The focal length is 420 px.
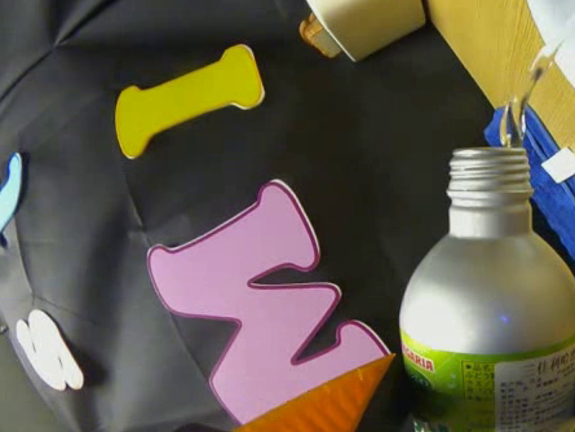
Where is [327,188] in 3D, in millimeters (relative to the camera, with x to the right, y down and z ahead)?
(60, -47, 621)

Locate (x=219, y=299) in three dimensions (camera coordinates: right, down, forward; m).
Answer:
(-0.116, 0.143, 0.639)

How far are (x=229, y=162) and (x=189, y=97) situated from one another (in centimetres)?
19.0

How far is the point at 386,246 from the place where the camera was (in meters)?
0.568

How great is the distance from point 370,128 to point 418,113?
0.263 ft

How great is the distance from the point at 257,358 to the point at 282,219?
238mm

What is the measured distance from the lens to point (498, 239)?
10.7 cm

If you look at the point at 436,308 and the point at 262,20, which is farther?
the point at 262,20

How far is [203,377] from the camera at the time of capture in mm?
635

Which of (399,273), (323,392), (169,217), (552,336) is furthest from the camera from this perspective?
(169,217)

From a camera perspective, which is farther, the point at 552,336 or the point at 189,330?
the point at 189,330

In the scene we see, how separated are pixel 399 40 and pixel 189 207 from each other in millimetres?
481

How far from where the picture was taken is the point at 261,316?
1.980 ft

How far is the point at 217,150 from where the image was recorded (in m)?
0.707

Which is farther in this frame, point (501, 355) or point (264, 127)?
point (264, 127)

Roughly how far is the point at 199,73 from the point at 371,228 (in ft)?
1.589

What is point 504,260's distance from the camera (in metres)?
0.104

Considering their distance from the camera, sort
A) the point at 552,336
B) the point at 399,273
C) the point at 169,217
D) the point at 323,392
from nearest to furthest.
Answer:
1. the point at 552,336
2. the point at 323,392
3. the point at 399,273
4. the point at 169,217

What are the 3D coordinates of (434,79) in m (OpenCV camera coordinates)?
(0.226, -0.251, 0.602)

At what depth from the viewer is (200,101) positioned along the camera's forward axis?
749 mm

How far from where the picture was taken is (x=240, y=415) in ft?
1.949

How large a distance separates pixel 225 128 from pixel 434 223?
392mm

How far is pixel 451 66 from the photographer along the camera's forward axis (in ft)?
1.953
